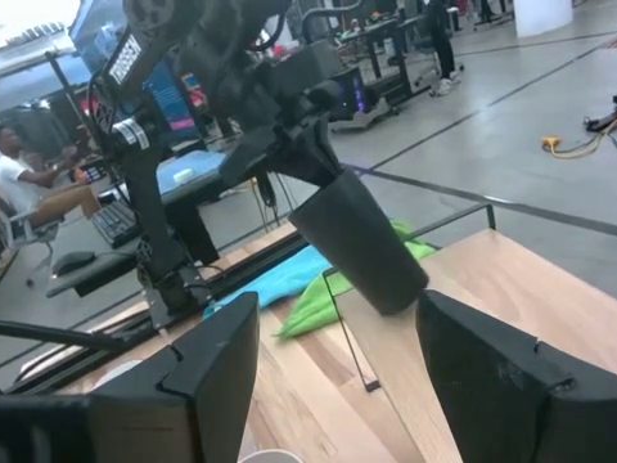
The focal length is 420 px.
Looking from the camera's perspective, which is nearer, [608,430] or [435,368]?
[608,430]

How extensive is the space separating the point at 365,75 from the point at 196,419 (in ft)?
18.85

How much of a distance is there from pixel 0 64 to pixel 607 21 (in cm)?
715.2

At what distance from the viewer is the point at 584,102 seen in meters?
3.43

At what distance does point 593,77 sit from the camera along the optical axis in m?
3.81

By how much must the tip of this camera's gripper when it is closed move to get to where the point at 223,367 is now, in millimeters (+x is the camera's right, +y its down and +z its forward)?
(-23, 4, -37)

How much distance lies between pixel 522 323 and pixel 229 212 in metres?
3.88

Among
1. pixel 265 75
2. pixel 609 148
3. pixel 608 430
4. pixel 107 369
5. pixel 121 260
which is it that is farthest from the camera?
pixel 609 148

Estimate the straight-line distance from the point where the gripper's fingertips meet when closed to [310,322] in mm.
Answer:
576

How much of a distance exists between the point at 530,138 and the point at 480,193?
2.878 ft

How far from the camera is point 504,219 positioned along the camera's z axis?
7.750 feet

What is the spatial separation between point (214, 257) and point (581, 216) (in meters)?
1.91

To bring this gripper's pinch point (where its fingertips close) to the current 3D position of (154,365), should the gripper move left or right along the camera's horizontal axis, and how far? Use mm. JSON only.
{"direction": "left", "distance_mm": 32}

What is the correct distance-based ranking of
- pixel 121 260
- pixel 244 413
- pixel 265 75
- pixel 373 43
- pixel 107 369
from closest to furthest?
pixel 244 413 → pixel 265 75 → pixel 107 369 → pixel 121 260 → pixel 373 43

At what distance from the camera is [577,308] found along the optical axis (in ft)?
1.12

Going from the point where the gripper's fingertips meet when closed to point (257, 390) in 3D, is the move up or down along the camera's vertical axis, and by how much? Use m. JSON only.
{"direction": "down", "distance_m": 0.207}

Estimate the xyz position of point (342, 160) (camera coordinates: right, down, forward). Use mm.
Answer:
(345, -732, 4310)

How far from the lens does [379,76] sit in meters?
5.33

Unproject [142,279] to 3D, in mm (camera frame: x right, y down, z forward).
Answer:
(-333, 96, 824)

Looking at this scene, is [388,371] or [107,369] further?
[107,369]

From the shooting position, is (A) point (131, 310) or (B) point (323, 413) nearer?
(B) point (323, 413)

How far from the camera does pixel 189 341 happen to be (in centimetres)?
7.5

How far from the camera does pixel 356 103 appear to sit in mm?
5135

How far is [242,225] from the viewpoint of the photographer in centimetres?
369.4

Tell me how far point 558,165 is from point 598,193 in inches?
18.97

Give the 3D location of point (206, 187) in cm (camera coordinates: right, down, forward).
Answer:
(-28.9, -12.5, 117.4)

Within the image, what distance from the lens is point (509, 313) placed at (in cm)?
36.2
